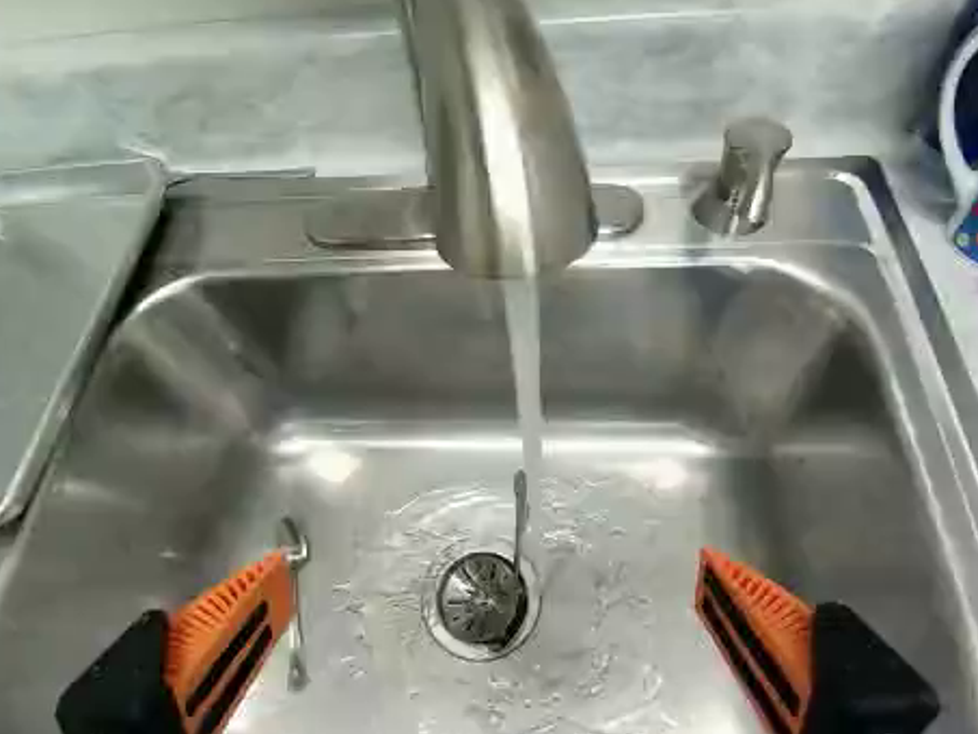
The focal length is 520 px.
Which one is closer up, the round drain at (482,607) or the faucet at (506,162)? faucet
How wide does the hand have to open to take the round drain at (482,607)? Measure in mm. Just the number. 98
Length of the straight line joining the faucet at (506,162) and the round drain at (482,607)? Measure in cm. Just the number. 41.7
